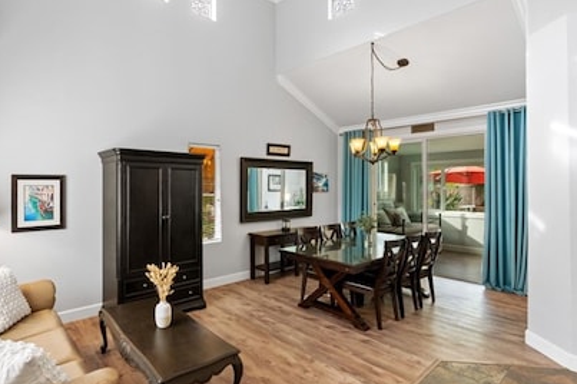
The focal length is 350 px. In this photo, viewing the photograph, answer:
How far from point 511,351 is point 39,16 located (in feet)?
18.5

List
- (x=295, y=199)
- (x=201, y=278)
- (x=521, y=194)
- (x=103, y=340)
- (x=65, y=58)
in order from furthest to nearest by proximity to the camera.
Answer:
(x=295, y=199) → (x=521, y=194) → (x=201, y=278) → (x=65, y=58) → (x=103, y=340)

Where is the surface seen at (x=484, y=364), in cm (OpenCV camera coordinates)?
(156, 143, 329)

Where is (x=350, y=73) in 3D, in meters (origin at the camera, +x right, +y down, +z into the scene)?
(0.85, -1.80, 5.56)

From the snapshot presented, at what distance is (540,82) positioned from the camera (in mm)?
3580

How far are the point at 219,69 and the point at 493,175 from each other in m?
4.19

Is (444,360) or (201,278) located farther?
(201,278)

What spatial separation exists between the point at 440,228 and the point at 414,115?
6.32 feet

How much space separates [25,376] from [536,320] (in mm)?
4072

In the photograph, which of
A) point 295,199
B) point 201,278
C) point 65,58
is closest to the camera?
point 65,58

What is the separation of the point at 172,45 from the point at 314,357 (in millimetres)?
4054

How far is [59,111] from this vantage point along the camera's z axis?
3.38m

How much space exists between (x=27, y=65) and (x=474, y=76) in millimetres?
5390

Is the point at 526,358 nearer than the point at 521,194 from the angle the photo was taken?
Yes

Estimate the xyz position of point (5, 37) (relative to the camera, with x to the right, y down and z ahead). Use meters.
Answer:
(-2.85, -1.55, 3.00)

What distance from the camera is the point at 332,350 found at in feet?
10.9

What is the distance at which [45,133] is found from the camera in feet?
10.7

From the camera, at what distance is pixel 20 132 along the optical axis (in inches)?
122

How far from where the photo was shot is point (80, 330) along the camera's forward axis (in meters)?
3.28

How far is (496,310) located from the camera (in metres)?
4.63

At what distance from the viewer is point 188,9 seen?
464cm

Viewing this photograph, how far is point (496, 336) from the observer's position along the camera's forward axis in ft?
12.7

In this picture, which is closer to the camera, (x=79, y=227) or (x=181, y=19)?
(x=79, y=227)
